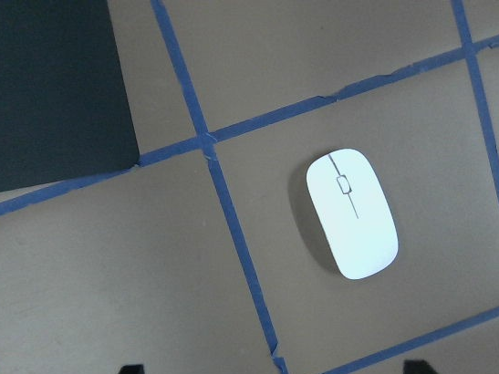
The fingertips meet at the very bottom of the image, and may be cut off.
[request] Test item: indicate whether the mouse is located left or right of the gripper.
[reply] From what I can see, right.
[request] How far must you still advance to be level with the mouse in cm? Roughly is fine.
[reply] Something like 19 cm.
